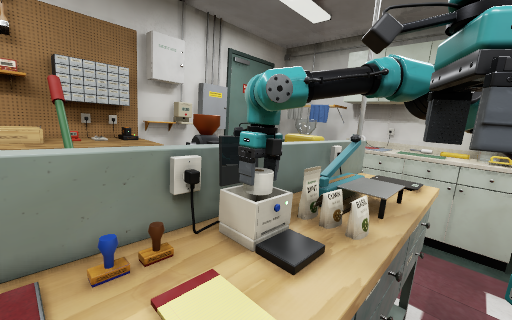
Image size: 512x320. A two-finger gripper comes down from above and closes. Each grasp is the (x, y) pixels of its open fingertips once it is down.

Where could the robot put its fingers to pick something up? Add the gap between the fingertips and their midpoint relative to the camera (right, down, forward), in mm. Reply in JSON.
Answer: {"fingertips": [[85, 266], [126, 243]], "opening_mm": 73, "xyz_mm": [-244, 155, 387]}

